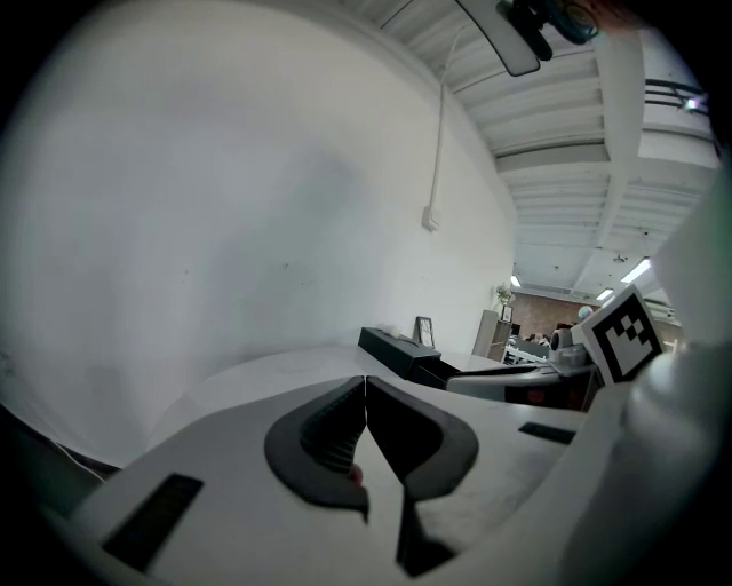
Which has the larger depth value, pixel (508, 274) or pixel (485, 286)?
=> pixel (508, 274)
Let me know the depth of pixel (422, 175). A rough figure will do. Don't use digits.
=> sixty-seven centimetres
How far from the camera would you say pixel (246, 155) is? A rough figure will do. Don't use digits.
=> thirty-one centimetres
